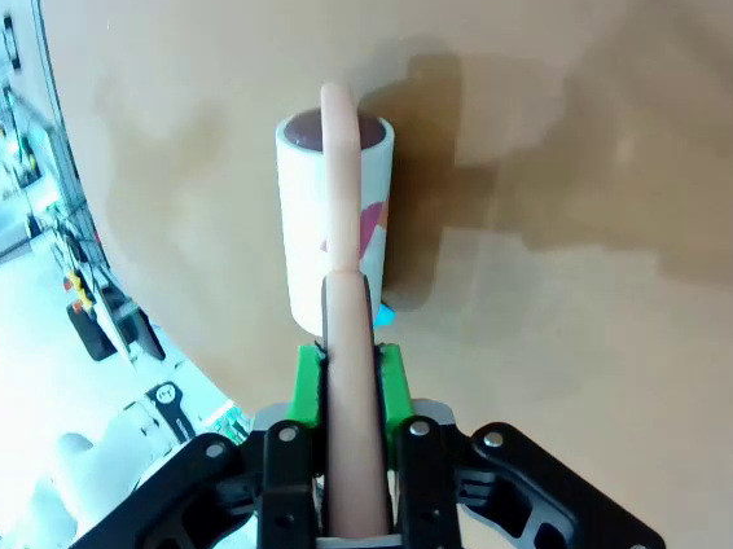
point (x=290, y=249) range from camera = 194 mm.
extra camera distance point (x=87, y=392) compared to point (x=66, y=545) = 2379 mm.
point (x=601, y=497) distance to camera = 82 mm.
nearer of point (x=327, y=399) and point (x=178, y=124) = Point (x=327, y=399).
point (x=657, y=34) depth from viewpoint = 104 mm.
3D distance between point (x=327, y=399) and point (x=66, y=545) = 825 mm.
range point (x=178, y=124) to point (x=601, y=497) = 346 mm.
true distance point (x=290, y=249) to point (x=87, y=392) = 3568 mm.
